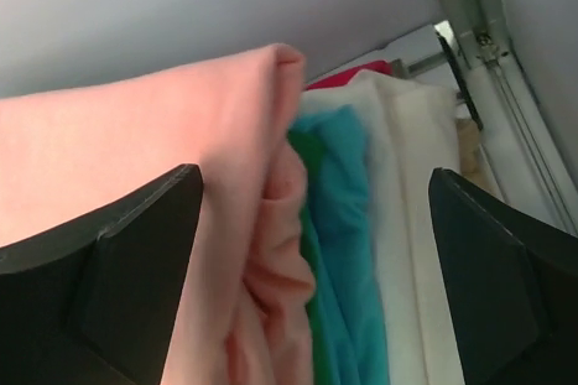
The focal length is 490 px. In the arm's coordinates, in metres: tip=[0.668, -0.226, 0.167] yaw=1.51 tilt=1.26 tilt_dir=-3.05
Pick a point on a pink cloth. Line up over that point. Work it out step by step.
Pink cloth: pixel (16, 166)
Spot straight below the gripper: (367, 209)
Error right in the image ≈ -0.125 m
Error up in the image ≈ 0.014 m
Image right, in the arm's axes = (cos(yaw), sin(yaw)) = (cos(1.51), sin(1.51)) = (0.061, 0.998)
Image up, in the arm's axes = (-sin(yaw), cos(yaw)) = (-0.998, 0.061)
Move = error right * image right + error up * image up = -0.125 * (0.061, 0.998) + 0.014 * (-0.998, 0.061) = (-0.022, -0.124) m
New position = tip + move = (0.668, -0.226) + (-0.022, -0.124) = (0.646, -0.350) m
Distance to move = sqrt((-0.022)^2 + (-0.124)^2) = 0.126 m
Lined up to begin with (within 0.02 m)? 0.126 >= 0.02, so no
